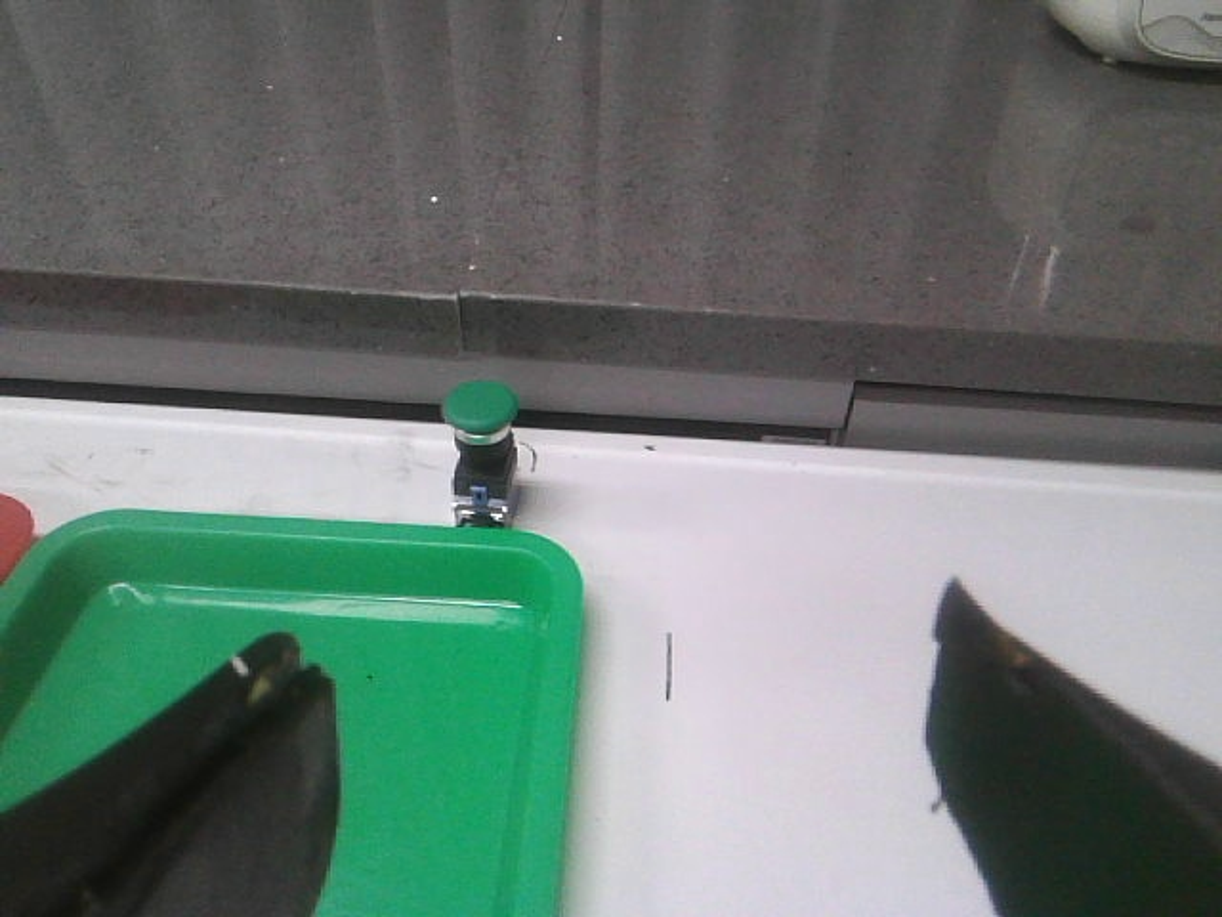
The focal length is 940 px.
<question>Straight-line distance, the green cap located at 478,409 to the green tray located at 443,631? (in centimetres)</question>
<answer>about 10.9 cm</answer>
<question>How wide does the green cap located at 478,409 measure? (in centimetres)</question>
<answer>about 3.7 cm</answer>
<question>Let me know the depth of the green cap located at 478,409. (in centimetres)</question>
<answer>about 46.7 cm</answer>
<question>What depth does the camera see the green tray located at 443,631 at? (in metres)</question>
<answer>about 0.451 m</answer>
